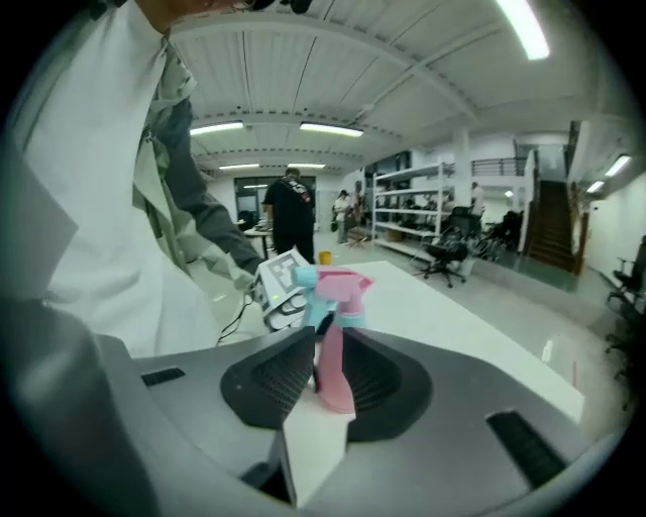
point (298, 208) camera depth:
1.44 m.
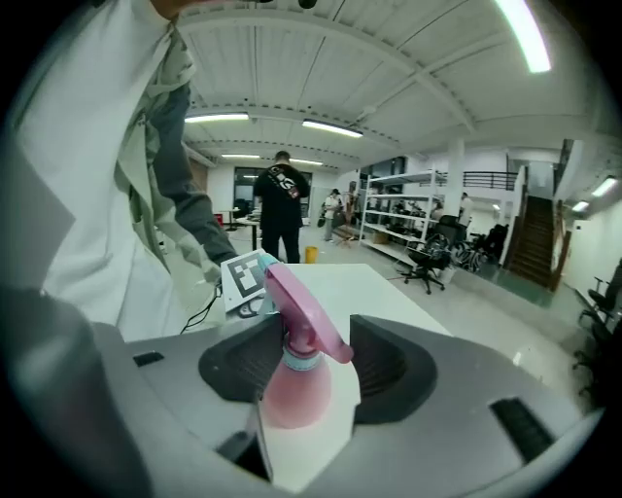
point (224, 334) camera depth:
0.06 m.
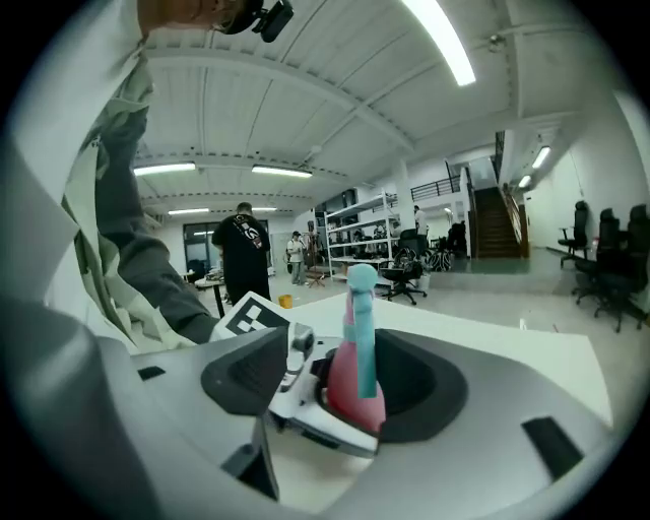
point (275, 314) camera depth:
0.16 m.
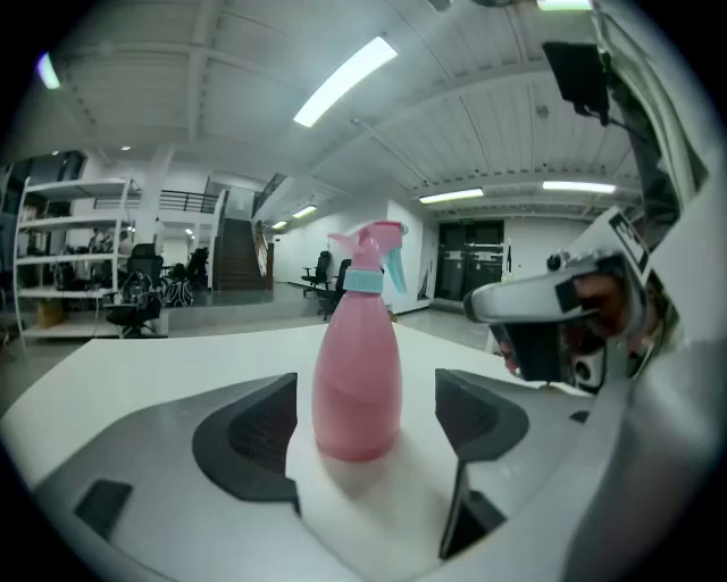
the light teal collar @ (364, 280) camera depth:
0.09 m.
